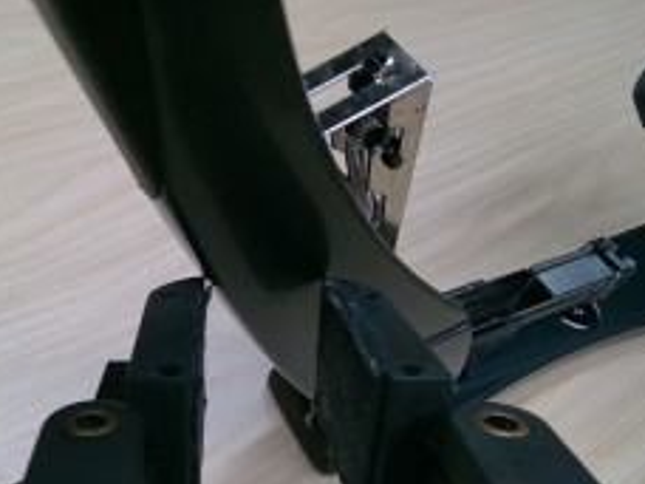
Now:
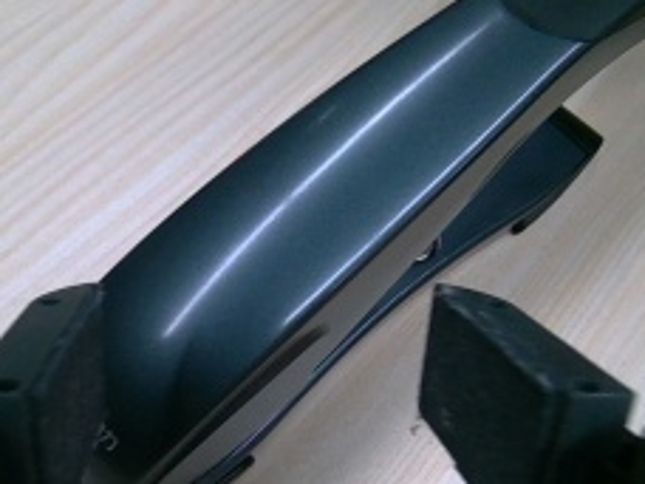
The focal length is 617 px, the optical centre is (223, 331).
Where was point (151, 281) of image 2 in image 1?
moved
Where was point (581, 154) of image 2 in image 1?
out of view
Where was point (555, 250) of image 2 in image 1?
out of view
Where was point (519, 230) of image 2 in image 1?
out of view
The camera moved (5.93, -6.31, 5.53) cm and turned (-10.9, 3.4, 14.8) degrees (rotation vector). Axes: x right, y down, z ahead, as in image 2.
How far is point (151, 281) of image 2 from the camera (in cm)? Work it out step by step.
Same point in image 1: it moved, so can't triangulate
Estimated depth ≈ 13.4 cm
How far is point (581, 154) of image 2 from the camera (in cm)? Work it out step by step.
Same point in image 1: out of view, so can't triangulate
Estimated depth ≈ 22.4 cm
